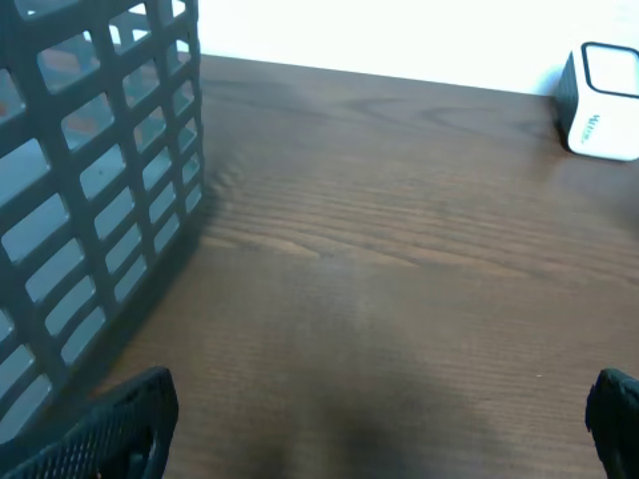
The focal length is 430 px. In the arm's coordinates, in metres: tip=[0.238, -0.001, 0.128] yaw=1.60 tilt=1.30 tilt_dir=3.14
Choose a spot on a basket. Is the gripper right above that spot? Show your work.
Basket: pixel (127, 170)
Where the gripper would land: below the image
Offset right in the image: about -0.112 m
Offset up in the image: about 0.117 m
Image right, in the arm's axes = (cos(yaw), sin(yaw)) = (cos(1.60), sin(1.60)) = (-0.029, 1.000)
Image up, in the arm's axes = (-sin(yaw), cos(yaw)) = (-1.000, -0.029)
Move = offset right * image right + offset up * image up = -0.112 * (-0.029, 1.000) + 0.117 * (-1.000, -0.029) = (-0.114, -0.115) m
Goal = tip + move = (0.238, -0.001) + (-0.114, -0.115) = (0.124, -0.116) m
Distance to move = sqrt((-0.114)^2 + (-0.115)^2) = 0.162 m
Lined up (within 0.02 m)? 0.162 >= 0.02, so no
